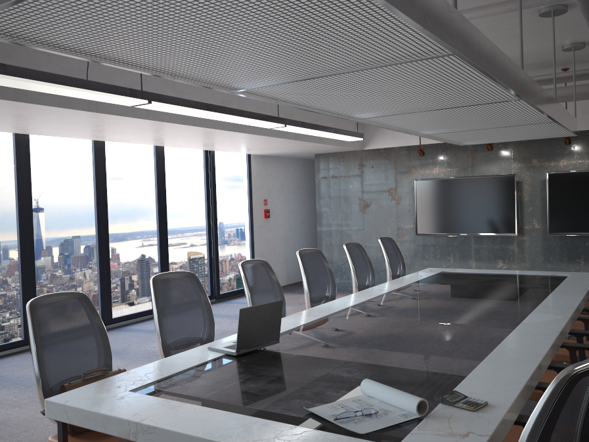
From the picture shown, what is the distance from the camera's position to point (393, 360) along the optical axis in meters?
3.19

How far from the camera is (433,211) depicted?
972 cm

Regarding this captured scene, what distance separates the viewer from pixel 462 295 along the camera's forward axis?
527 cm

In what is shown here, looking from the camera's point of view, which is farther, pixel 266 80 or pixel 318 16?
pixel 266 80

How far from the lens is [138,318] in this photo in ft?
27.4

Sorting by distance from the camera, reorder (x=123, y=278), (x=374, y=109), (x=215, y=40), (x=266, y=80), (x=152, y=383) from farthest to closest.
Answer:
(x=123, y=278) → (x=374, y=109) → (x=266, y=80) → (x=152, y=383) → (x=215, y=40)

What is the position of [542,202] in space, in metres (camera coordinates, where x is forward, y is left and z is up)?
(8.97, -3.77, 0.28)

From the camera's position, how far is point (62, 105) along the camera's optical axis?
16.7 ft

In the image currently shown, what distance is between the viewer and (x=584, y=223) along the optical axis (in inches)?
337

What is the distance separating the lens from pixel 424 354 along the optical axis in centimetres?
331

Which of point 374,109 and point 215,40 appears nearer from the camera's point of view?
point 215,40

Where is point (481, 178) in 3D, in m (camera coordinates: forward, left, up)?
(9.29, -2.96, 0.68)

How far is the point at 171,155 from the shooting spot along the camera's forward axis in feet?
29.6

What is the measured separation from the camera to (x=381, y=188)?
33.8ft

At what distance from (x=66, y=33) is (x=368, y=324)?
2.80 meters

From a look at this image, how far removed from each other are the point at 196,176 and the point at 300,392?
7.18 m

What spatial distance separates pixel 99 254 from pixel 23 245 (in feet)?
3.74

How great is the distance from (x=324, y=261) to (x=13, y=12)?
4291mm

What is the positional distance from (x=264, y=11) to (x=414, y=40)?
2.58 feet

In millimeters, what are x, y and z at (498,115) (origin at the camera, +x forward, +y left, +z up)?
(5028, -1743, 906)

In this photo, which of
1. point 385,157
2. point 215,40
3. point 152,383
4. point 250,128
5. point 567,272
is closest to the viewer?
point 215,40

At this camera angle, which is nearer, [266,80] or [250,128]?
[266,80]

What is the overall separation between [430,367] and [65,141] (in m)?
5.94
